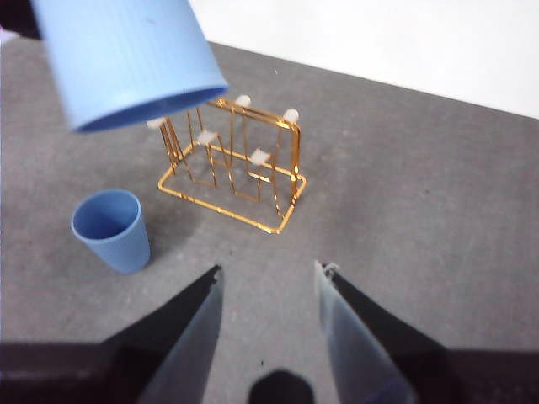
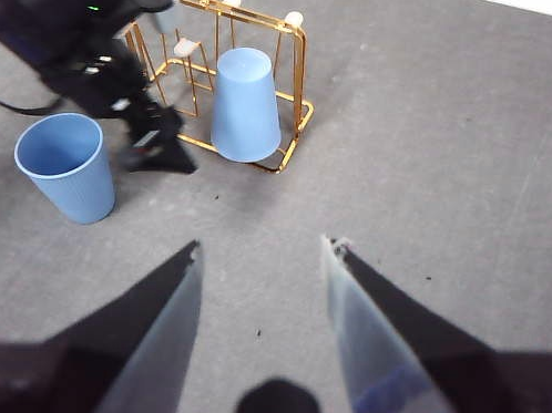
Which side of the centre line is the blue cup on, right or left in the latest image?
left

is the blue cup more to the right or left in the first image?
left

